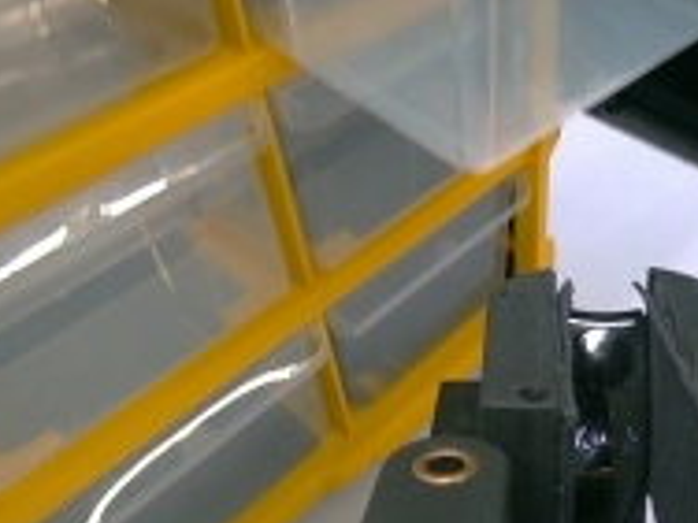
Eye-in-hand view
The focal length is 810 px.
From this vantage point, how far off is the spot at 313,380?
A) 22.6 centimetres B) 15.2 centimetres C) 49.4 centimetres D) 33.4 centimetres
D) 33.4 centimetres
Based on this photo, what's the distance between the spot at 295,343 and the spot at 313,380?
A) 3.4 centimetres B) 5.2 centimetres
A) 3.4 centimetres
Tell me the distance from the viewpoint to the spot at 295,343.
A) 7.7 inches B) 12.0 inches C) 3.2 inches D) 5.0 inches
B) 12.0 inches
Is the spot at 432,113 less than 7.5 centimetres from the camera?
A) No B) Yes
A) No
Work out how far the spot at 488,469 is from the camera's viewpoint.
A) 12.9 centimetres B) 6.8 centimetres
B) 6.8 centimetres
